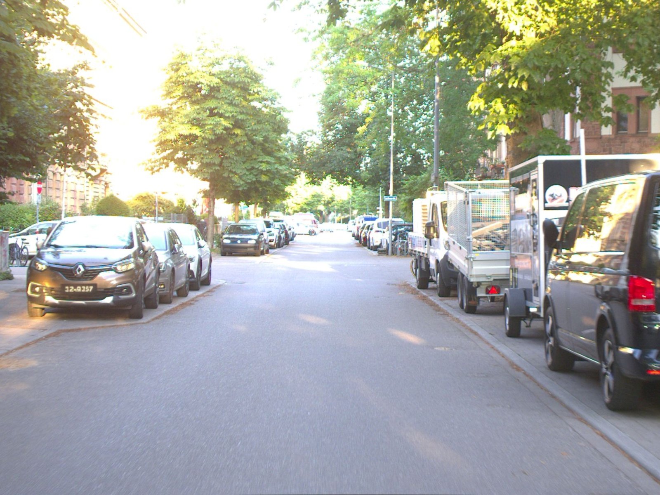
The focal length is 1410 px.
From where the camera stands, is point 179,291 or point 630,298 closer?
point 630,298

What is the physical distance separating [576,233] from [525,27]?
485 inches

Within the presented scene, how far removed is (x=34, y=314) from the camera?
73.4 ft

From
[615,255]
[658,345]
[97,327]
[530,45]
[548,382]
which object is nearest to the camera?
[658,345]

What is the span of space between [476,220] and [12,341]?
813 centimetres

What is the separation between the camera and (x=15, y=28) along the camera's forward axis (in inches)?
687

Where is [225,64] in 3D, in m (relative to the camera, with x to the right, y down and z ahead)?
(-4.69, -8.19, 63.65)

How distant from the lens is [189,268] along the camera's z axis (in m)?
26.7

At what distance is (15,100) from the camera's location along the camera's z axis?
20.2 metres

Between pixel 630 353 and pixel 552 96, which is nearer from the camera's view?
pixel 630 353

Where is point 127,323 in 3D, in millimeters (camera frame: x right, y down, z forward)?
(-3009, 1114, 21020)

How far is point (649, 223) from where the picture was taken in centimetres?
1066

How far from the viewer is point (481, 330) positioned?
20.0m

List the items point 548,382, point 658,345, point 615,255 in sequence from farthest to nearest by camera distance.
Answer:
1. point 548,382
2. point 615,255
3. point 658,345

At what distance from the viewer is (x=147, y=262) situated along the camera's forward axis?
21.5 metres

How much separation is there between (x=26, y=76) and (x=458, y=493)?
1369 cm

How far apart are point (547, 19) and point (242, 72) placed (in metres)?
37.8

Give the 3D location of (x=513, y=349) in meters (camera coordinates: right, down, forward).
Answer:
(2.20, 1.21, 16.90)

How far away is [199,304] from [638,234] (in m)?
15.7

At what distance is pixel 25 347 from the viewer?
17.2 meters

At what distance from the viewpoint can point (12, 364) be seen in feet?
50.6

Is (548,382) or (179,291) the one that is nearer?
(548,382)

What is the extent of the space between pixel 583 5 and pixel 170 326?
550 inches
